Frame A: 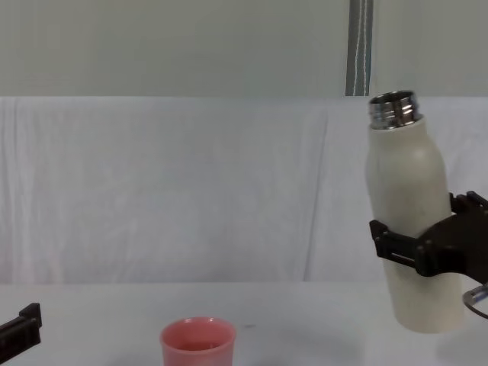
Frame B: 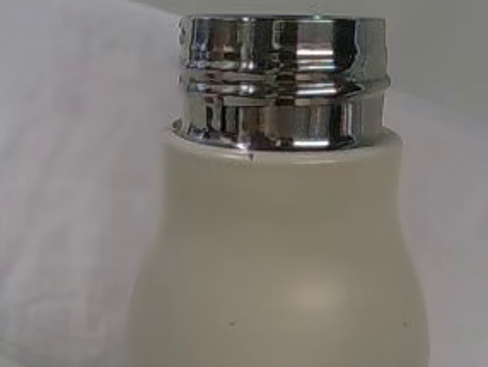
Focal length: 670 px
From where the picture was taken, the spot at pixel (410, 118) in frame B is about 51.7 cm away.
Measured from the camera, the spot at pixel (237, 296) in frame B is 11.7 cm away.
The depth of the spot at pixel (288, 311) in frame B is 11.6 cm.
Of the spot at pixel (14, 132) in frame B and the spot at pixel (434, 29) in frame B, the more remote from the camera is the spot at pixel (434, 29) in frame B.
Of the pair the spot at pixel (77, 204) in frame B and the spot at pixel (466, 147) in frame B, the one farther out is the spot at pixel (77, 204) in frame B.
